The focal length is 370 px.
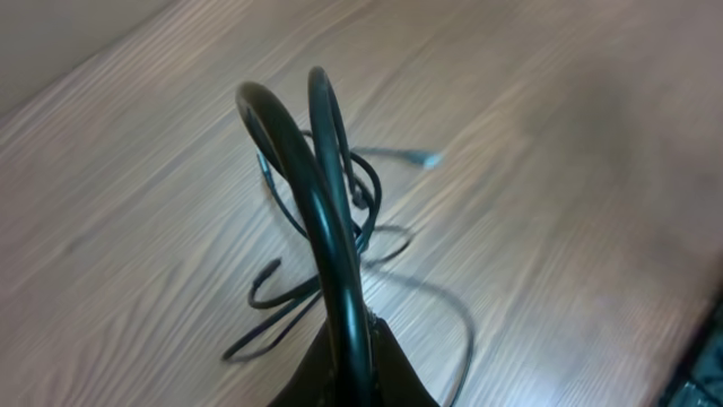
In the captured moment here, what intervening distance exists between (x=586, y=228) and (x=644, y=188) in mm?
108

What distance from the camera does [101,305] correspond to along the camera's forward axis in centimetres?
37.4

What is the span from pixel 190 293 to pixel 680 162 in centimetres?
64.7

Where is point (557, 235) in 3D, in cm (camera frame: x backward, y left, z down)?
(-45.1, -24.0, 3.9)

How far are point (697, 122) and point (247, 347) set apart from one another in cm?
66.7

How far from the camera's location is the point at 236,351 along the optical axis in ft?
1.245

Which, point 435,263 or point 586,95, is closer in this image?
point 435,263

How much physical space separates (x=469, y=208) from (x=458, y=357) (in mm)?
171

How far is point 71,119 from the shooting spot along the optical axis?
414mm

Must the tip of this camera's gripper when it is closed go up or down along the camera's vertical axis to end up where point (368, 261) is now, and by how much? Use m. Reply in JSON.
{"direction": "down", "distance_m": 0.031}

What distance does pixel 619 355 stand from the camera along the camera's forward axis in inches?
16.78

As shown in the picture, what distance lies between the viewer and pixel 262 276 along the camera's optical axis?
1.310ft

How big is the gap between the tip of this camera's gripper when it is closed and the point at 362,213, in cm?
33.4

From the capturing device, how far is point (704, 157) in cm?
50.4

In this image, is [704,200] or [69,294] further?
[704,200]

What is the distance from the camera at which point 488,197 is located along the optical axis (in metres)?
0.452

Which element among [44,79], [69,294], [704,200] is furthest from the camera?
[704,200]

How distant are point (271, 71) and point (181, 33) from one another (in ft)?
0.403

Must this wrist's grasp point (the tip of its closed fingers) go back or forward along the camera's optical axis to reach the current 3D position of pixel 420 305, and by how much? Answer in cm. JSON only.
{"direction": "forward", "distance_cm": 31.7}

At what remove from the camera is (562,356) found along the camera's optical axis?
418 millimetres

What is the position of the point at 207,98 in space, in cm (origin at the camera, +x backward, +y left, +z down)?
(-43.9, 18.7, -12.6)

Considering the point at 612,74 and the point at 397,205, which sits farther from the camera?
the point at 612,74

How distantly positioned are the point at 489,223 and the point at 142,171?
407 mm

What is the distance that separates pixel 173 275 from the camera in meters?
0.389

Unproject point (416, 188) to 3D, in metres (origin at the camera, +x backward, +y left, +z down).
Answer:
(-0.444, -0.064, -0.019)

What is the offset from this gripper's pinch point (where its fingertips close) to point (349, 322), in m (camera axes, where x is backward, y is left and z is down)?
(0.026, 0.002, -0.011)

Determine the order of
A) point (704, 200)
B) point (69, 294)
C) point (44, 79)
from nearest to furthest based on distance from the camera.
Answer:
point (69, 294), point (44, 79), point (704, 200)
